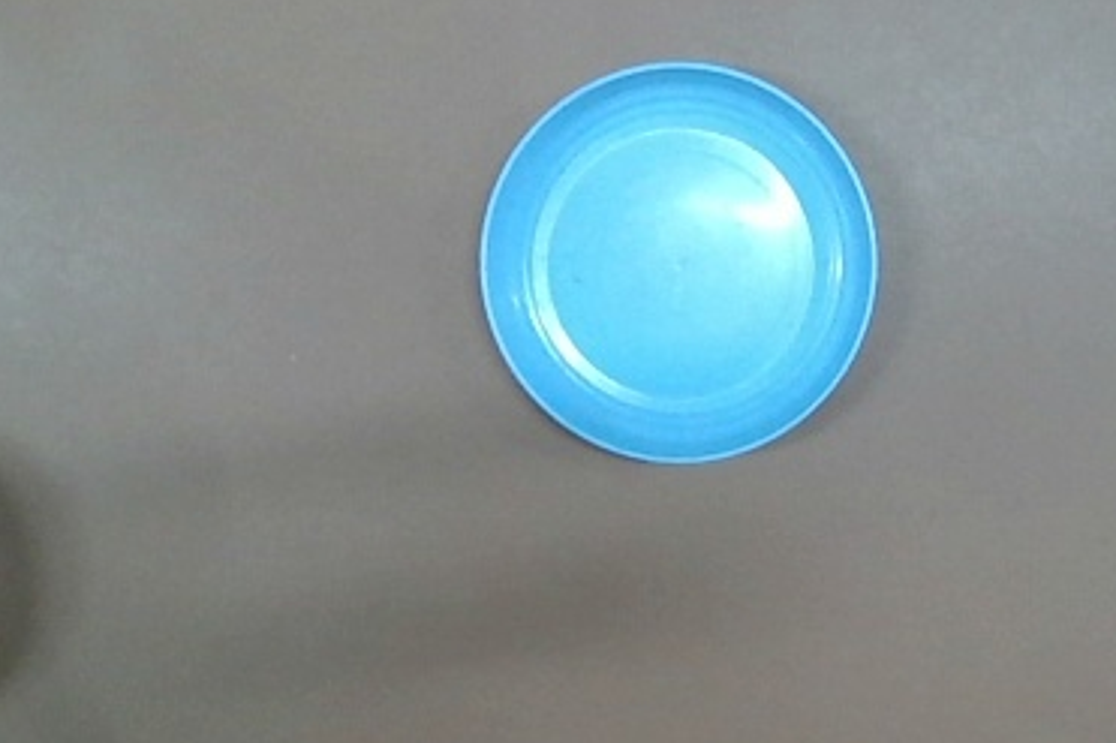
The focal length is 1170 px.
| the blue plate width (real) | 7.7 inches |
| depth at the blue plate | 23.2 inches |
